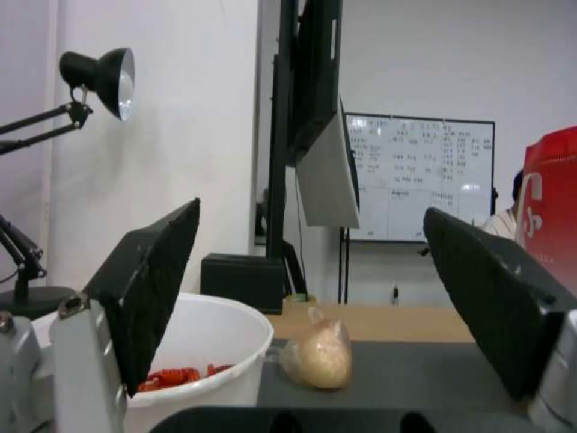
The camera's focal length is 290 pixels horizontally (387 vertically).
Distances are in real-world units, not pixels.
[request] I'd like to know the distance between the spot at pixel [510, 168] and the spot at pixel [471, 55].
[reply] roughly 0.961 metres
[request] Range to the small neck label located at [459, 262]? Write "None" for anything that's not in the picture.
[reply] None
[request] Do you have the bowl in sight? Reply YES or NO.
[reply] YES
